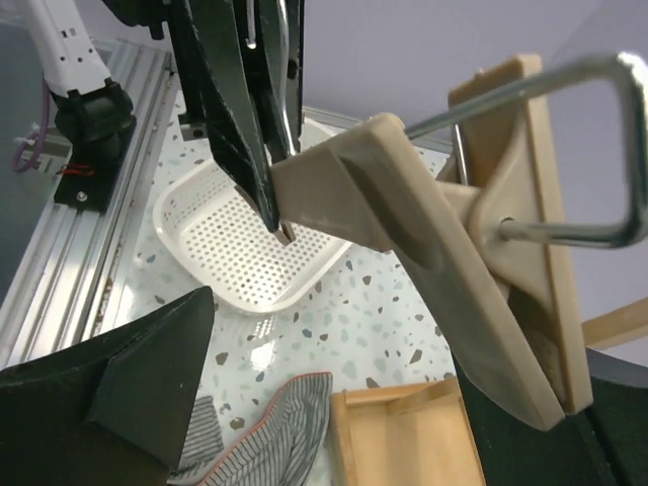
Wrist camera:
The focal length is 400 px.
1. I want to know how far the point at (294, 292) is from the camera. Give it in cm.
around 61cm
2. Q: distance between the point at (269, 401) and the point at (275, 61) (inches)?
around 18in
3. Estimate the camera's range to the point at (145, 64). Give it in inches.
around 30in
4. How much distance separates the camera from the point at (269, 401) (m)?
around 0.53m
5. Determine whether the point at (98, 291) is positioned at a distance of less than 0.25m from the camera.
no
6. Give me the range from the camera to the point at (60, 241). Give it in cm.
around 55cm
